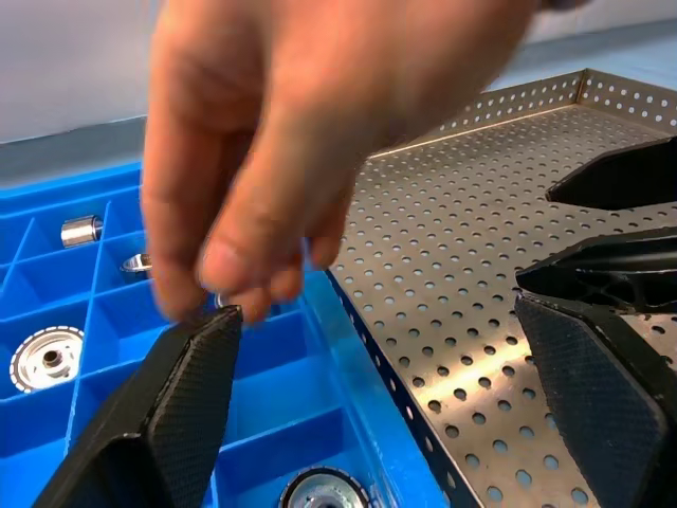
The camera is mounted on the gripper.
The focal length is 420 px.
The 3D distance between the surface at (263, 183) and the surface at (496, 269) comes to 22.2 centimeters.
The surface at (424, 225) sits 32.2 centimeters from the camera.
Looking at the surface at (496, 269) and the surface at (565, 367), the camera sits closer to the surface at (565, 367).
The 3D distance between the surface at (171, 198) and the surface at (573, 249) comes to 15.3 centimeters.
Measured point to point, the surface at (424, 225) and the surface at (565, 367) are 24.3 centimeters apart.
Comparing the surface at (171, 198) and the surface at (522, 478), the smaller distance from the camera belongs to the surface at (171, 198).
